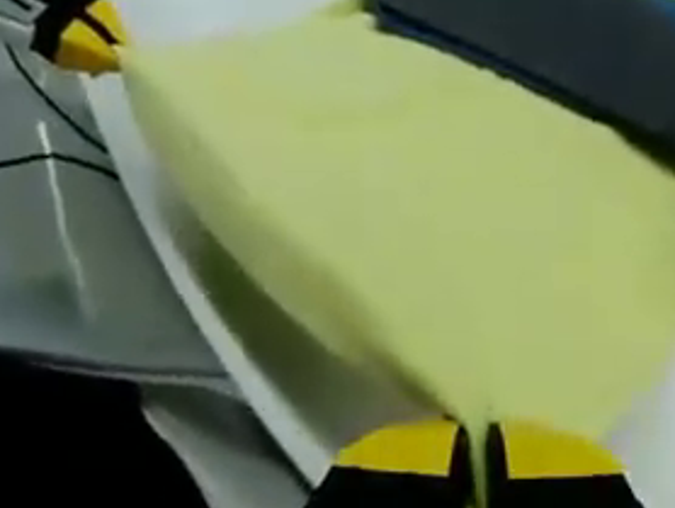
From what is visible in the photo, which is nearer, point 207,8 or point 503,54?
point 503,54

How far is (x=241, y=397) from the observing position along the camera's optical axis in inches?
12.14

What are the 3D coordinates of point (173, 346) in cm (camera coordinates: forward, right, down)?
(30.6, -10.3, 5.8)

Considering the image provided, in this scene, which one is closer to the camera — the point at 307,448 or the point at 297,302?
the point at 297,302

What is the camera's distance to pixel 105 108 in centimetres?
52.0

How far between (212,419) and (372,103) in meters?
0.205

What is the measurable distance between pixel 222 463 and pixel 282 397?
5.4cm

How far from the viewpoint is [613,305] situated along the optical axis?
0.197 m

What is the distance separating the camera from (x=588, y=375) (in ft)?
0.615

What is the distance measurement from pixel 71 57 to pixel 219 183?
156mm

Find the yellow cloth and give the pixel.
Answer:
[438,212]

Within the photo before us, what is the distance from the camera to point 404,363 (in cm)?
14.7

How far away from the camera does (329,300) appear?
0.566 feet

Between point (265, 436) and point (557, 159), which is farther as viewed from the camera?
point (265, 436)

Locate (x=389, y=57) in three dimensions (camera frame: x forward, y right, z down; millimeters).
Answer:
(313, 31, -126)

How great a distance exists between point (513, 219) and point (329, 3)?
267 mm

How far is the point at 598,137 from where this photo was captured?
0.772 feet

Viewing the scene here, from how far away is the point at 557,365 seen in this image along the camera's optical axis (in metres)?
0.190
